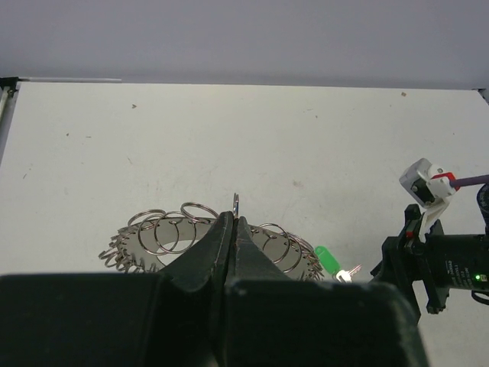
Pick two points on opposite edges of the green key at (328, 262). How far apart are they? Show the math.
Physical size ~ 4.9 cm
Endpoints: (316, 247), (336, 272)
Apparent size = sqrt((336 - 316)**2 + (272 - 247)**2) = 32 px
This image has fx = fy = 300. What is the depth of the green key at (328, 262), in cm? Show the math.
Depth = focal length * physical size / apparent size = 300 * 4.9 / 32 = 45.9 cm
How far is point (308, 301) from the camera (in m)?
0.03
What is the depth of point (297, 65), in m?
0.66
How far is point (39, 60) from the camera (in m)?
0.55
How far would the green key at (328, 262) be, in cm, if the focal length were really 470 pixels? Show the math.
Depth = focal length * physical size / apparent size = 470 * 4.9 / 32 = 72.0 cm
